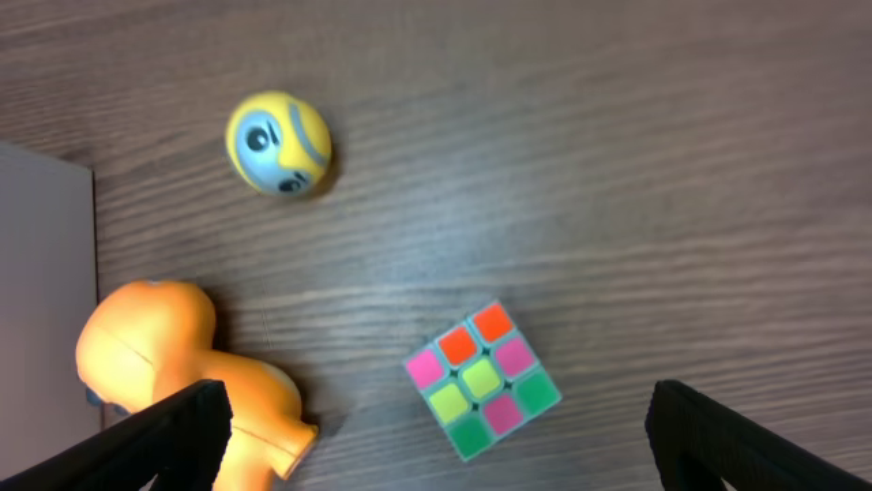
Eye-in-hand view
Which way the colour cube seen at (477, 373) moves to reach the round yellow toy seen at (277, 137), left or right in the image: left.
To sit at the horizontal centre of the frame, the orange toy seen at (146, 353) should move right.
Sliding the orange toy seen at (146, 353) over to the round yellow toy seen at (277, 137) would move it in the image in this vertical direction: up.
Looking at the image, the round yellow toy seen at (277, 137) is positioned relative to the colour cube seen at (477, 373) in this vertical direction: up.
